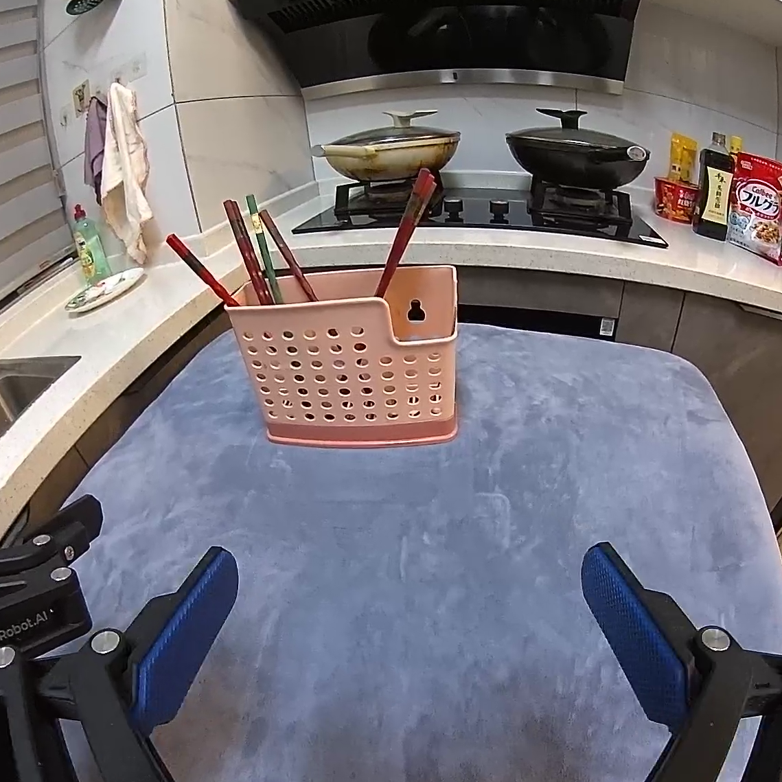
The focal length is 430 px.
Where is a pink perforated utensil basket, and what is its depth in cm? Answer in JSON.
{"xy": [351, 369], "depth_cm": 33.9}
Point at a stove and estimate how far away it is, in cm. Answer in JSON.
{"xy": [546, 208], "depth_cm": 80.6}
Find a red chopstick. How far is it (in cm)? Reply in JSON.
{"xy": [180, 248], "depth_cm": 26.6}
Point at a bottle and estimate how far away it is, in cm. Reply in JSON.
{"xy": [717, 167], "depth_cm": 62.9}
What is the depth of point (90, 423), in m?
0.43
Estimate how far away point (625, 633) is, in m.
0.09
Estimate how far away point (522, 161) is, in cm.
74.8
